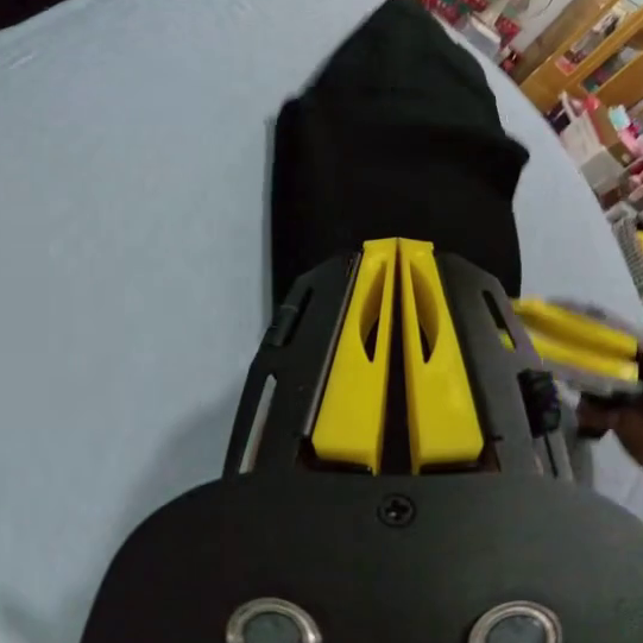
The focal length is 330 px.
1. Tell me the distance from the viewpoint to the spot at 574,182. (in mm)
502 mm
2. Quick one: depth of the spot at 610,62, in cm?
166.7 cm
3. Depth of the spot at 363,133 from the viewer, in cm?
28.5 cm
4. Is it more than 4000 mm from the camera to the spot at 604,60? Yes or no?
no
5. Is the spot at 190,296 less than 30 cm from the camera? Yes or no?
yes
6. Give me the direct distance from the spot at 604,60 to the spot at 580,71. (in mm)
278 mm
